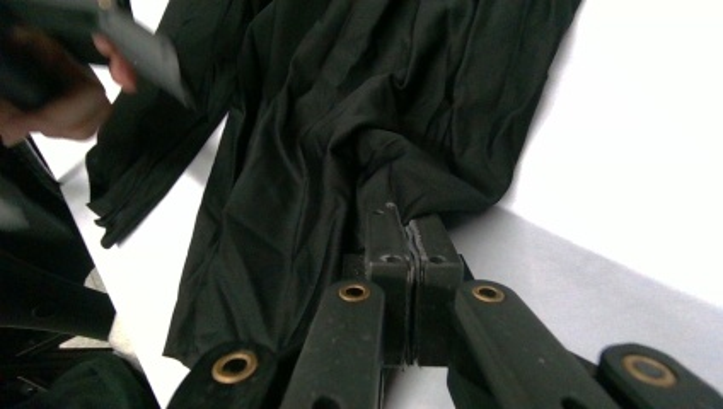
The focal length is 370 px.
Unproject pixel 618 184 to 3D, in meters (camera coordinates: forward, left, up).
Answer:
(0.102, -0.071, 0.005)

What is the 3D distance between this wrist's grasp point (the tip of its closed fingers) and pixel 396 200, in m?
0.008

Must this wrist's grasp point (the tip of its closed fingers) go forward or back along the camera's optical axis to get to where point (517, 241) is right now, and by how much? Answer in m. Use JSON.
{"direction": "back", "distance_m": 0.021}

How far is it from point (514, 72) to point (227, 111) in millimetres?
166

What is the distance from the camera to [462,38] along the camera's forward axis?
0.126 m

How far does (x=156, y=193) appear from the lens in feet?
0.780

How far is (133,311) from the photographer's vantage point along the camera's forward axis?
21.4cm

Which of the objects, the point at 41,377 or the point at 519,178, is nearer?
the point at 519,178

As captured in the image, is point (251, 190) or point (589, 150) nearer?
point (589, 150)

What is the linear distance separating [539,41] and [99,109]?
0.769 feet

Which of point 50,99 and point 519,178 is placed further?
point 50,99

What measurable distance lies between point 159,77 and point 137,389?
268mm

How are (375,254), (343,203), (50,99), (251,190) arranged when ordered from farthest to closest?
(50,99) → (251,190) → (343,203) → (375,254)

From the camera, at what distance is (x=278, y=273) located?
0.509 feet

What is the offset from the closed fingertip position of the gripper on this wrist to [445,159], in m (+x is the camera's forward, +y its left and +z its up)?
(0.004, -0.018, 0.021)

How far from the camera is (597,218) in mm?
102

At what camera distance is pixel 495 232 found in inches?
3.68

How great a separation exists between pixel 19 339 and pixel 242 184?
138.3 cm

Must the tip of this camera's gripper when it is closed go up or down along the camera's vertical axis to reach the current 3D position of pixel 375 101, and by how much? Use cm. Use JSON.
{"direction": "up", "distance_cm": 4.4}

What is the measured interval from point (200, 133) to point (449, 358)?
205mm

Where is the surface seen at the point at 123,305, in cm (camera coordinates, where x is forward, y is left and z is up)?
(22.2, 14.3, -6.2)

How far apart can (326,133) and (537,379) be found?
128 mm

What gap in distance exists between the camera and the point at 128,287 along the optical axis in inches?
8.85

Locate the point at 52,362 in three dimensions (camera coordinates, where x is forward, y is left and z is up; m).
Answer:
(1.134, 0.951, -0.487)

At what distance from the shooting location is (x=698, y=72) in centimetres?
9.9

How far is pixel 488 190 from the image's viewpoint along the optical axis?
97 millimetres

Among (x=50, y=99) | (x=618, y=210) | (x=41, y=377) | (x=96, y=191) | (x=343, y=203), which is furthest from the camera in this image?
(x=41, y=377)
